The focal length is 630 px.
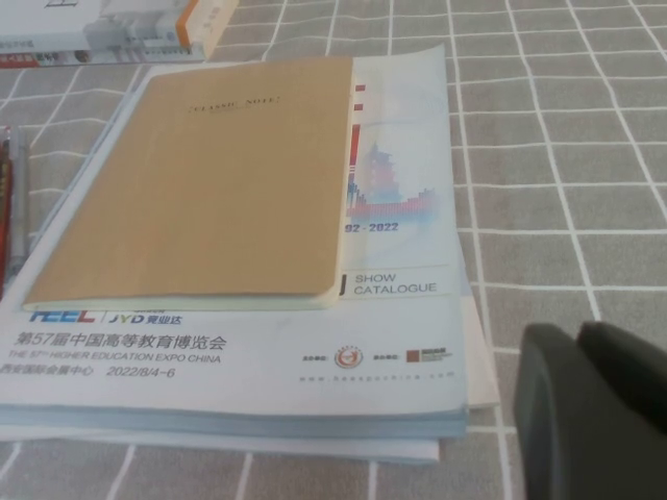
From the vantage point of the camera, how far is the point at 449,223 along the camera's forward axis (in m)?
0.31

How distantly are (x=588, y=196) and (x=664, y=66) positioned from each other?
0.16 m

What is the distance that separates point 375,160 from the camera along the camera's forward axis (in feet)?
1.15

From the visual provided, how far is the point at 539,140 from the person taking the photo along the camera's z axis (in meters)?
0.38

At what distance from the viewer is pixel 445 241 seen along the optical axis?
0.982ft

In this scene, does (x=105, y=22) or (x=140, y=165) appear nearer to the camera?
(x=140, y=165)

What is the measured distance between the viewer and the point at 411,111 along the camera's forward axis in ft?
1.26

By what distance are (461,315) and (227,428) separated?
0.10 m

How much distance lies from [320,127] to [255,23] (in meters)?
0.22

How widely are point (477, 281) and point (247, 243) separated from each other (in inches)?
4.36

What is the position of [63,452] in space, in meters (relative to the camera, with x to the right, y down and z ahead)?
(-0.105, 0.079, 0.255)

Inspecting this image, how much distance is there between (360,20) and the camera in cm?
52.3

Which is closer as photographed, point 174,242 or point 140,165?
point 174,242

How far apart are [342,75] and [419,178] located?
10.4 centimetres

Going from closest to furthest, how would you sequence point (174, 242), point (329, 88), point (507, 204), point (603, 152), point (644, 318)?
point (644, 318) → point (174, 242) → point (507, 204) → point (603, 152) → point (329, 88)

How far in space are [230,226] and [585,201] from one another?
186mm

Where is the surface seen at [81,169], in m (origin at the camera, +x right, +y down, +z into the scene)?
(-0.154, -0.056, 0.401)

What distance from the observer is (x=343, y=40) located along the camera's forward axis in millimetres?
500

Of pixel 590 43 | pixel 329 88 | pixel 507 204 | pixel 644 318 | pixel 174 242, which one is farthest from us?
pixel 590 43

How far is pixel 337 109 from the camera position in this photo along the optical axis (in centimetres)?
37.4

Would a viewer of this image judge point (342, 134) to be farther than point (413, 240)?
Yes

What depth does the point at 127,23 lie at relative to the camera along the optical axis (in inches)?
19.10

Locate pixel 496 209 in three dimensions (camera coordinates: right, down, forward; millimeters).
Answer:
(91, -25, 336)
